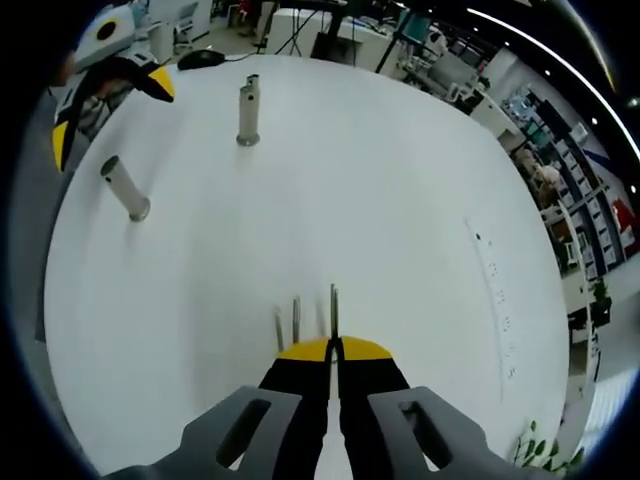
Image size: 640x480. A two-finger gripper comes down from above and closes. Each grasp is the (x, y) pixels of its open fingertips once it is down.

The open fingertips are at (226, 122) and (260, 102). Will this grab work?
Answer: Yes

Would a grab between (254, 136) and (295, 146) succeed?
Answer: No

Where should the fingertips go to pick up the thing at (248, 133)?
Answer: [[227, 115], [268, 113]]

